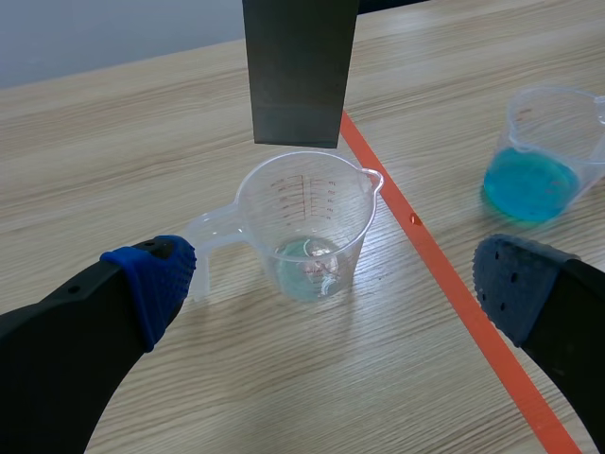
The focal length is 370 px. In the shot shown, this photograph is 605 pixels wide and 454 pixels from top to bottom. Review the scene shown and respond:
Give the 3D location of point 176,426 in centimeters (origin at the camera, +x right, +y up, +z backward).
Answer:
(-8.9, -13.2, -25.2)

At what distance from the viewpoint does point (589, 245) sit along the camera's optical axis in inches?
12.63

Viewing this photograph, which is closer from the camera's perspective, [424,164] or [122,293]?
[122,293]

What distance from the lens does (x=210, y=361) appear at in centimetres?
27.5

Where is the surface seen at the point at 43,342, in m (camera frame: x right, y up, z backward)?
(-0.047, -0.019, -0.065)

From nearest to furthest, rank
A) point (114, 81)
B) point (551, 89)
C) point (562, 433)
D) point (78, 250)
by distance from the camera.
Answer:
point (562, 433)
point (551, 89)
point (78, 250)
point (114, 81)

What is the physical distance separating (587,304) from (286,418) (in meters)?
0.222

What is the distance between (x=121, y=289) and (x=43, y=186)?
1.238 ft

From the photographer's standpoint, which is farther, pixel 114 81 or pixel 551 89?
pixel 114 81

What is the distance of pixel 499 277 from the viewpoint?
98mm

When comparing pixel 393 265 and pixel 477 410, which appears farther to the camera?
pixel 393 265

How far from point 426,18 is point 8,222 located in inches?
23.66

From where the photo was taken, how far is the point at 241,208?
25.4 cm

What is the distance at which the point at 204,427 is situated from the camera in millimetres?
251

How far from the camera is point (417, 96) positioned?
0.446 metres

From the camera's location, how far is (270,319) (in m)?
0.293

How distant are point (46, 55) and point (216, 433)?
833 millimetres

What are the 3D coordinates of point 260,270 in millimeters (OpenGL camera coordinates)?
(-39, -31, -318)

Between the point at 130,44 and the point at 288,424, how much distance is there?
100.1 centimetres

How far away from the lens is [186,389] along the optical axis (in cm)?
26.5

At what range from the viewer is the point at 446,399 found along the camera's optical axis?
0.255 m

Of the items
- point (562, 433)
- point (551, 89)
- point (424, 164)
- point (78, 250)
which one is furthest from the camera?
point (424, 164)

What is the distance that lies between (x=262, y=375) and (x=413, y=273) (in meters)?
0.147
